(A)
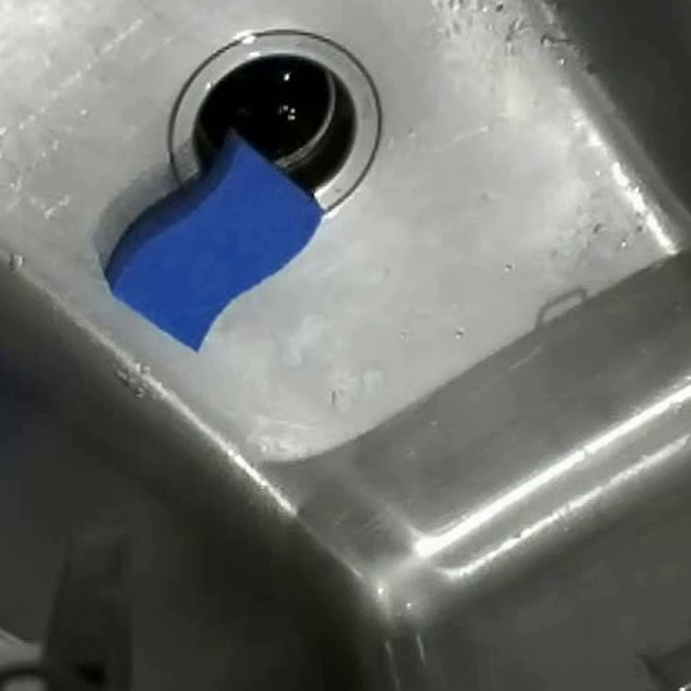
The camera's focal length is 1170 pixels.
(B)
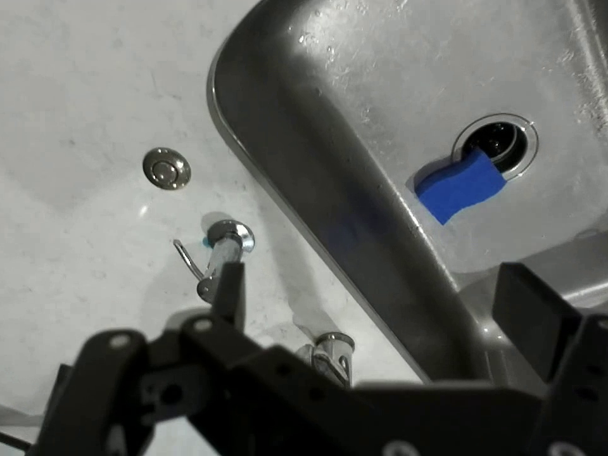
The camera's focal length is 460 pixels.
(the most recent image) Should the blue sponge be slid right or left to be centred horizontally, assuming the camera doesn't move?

left

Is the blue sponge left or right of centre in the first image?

left

